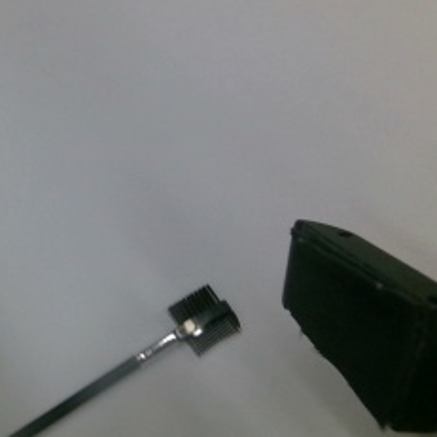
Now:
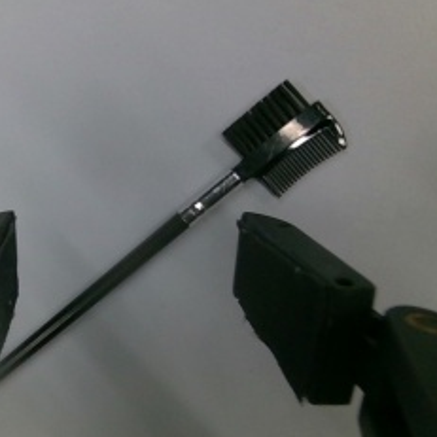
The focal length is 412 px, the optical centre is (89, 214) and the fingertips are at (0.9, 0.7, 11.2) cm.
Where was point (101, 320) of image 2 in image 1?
[72, 426]
